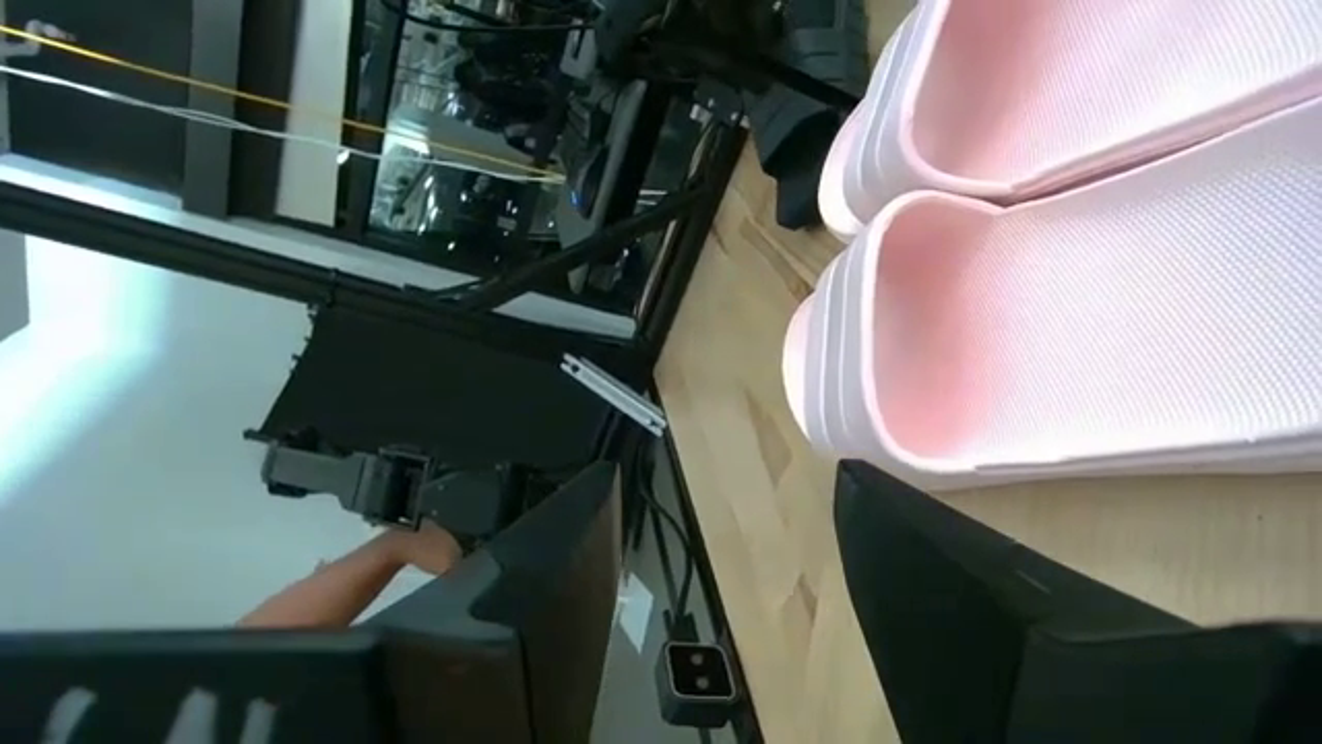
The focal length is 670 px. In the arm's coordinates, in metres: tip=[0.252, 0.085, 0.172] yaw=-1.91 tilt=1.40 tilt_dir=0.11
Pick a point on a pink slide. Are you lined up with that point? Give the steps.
Pink slide: pixel (1071, 333)
Where the gripper would land, going straight down: (1312, 616)
Gap right in the image ≈ -0.002 m
Gap up in the image ≈ 0.081 m
Image right, in the arm's axes = (cos(yaw), sin(yaw)) = (cos(-1.91), sin(-1.91)) = (-0.333, -0.943)
Image up, in the arm's axes = (-sin(yaw), cos(yaw)) = (0.943, -0.333)
Move = gap right · image right + gap up · image up = -0.002 · (-0.333, -0.943) + 0.081 · (0.943, -0.333) = (0.077, -0.025) m
New position = tip + move = (0.252, 0.085) + (0.077, -0.025) = (0.329, 0.060) m
Length of the move = √(0.077² + (-0.025)²) = 0.081 m
Lined up (within 0.02 m)? 0.081 ≥ 0.02, so no
